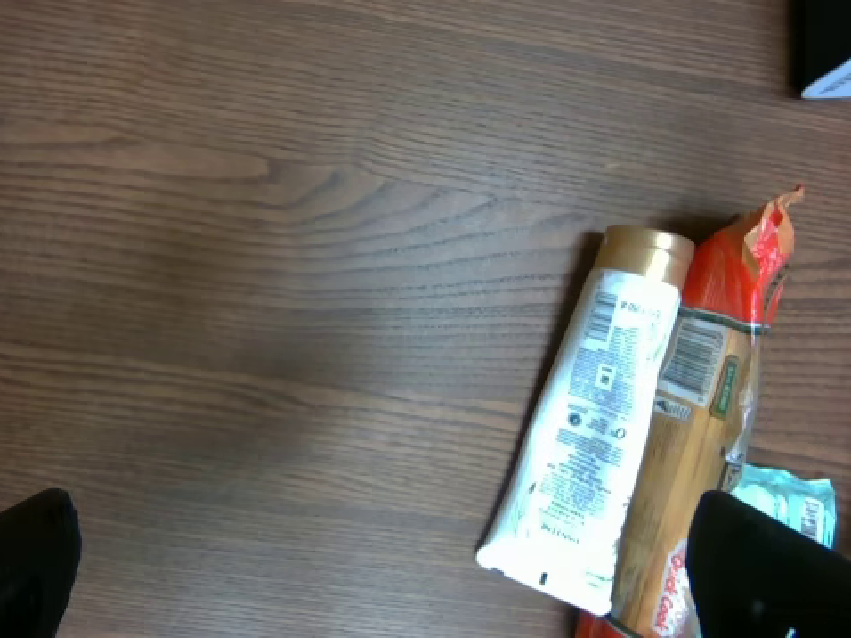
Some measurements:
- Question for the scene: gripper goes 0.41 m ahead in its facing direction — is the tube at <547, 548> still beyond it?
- No
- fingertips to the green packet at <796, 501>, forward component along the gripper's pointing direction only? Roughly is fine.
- 19 cm forward.
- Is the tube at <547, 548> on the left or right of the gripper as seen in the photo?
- Looks like right.
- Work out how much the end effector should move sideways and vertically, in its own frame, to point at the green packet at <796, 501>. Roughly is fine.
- Go 25 cm right and 18 cm down.
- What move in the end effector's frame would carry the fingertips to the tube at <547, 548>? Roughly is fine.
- Move 10 cm right, 19 cm down and 17 cm forward.
